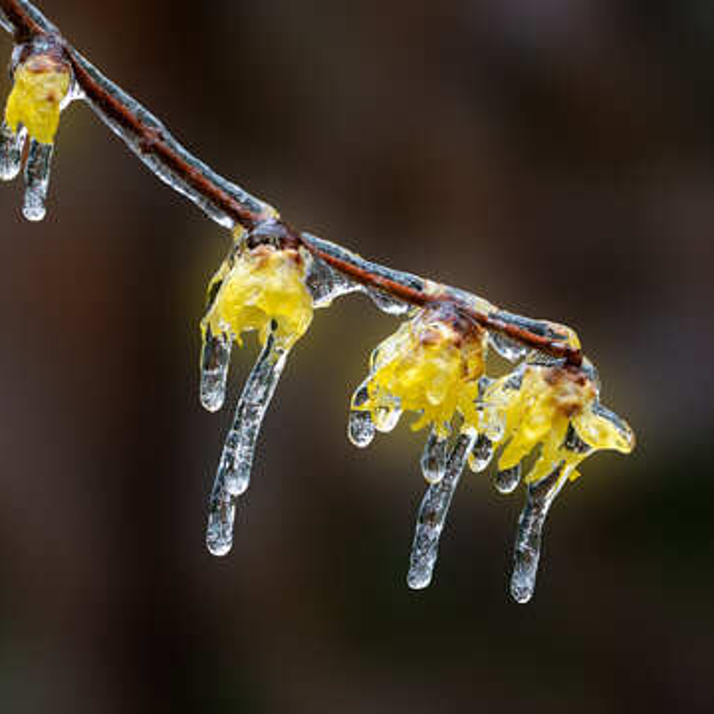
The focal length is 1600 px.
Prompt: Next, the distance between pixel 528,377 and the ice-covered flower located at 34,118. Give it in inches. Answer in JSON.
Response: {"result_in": 2.7}

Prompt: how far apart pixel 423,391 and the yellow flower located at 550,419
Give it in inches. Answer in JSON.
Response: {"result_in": 0.7}

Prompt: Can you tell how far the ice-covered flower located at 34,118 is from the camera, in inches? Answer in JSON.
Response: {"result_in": 7.6}

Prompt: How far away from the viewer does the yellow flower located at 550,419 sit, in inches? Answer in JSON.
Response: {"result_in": 7.9}

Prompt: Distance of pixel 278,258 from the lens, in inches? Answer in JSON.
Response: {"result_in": 7.7}

